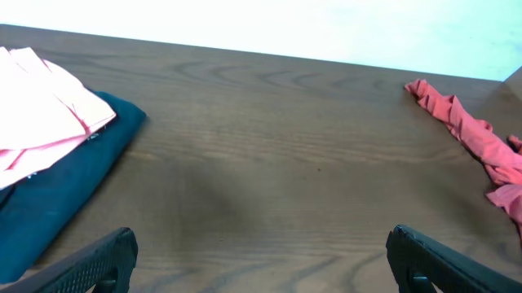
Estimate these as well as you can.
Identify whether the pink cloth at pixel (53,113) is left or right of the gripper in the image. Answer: The answer is left.
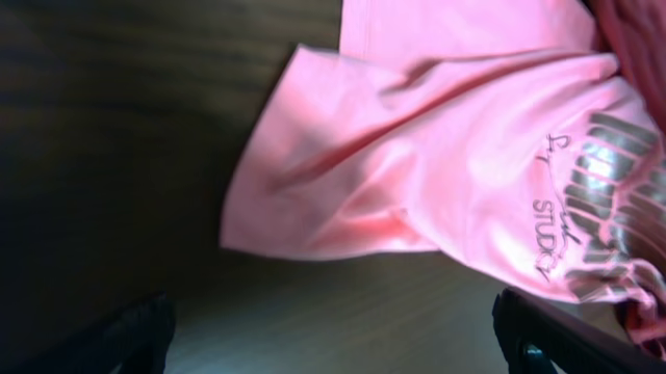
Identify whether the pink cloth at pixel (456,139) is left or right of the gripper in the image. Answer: The answer is right.
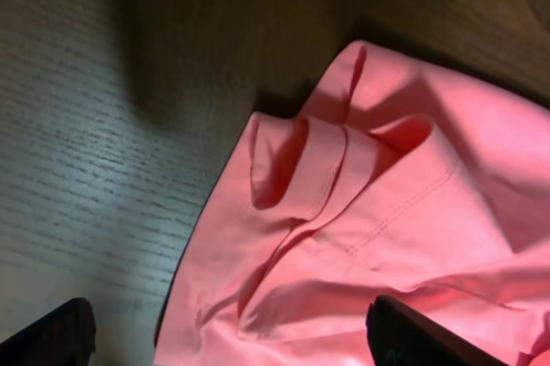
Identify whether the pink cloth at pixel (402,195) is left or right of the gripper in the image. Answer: The answer is right.
